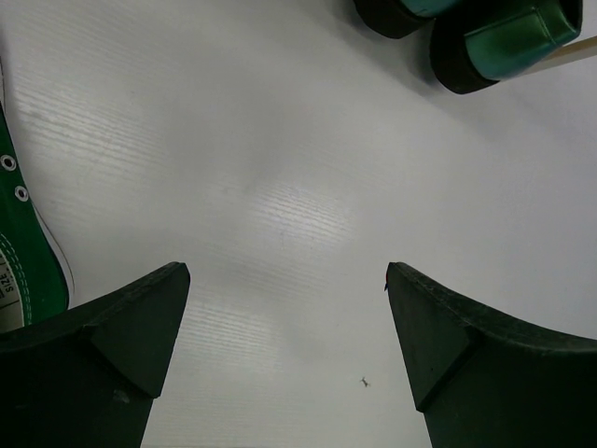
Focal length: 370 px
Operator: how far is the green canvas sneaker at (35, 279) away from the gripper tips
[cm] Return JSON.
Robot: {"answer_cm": 14}
